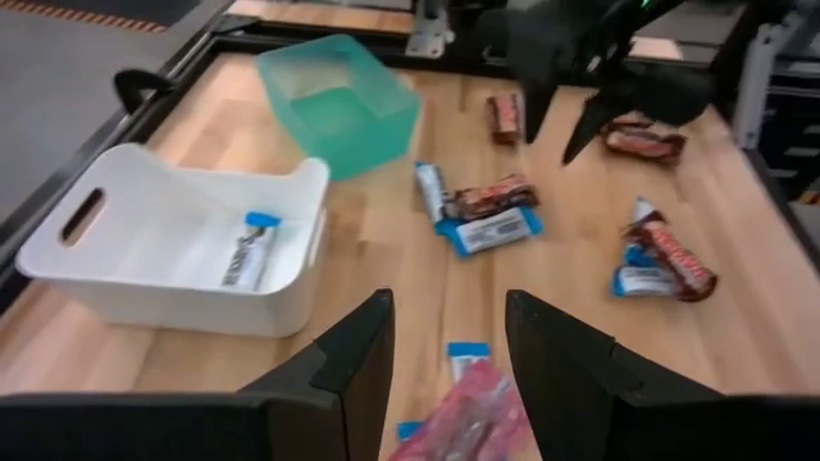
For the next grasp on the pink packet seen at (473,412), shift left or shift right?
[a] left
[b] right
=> [b]
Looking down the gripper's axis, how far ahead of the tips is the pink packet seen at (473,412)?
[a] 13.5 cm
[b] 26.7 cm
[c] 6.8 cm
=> [a]
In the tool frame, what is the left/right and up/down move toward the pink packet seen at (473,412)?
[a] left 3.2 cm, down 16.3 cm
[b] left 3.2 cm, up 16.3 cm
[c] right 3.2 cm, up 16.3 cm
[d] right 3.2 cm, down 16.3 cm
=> [d]
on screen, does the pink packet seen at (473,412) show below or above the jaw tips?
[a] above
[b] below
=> [b]
